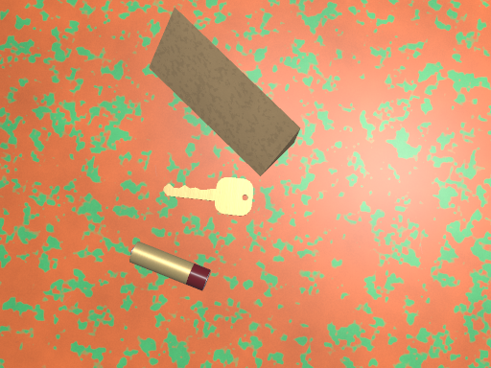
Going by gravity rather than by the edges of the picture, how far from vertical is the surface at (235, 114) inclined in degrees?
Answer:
33°
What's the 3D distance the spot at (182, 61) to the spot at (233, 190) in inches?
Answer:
3.5 inches
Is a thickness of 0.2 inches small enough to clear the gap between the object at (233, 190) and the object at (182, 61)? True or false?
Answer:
true
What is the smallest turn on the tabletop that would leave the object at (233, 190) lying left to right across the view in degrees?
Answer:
6°
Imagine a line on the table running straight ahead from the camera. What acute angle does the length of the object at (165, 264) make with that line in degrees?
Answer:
69°
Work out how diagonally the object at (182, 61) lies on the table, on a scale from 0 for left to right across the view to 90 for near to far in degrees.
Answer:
45°
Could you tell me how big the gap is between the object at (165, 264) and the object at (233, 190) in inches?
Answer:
1.3 inches
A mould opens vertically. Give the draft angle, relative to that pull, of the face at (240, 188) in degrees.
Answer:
90°
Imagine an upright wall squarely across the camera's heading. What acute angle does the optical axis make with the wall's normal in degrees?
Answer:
84°
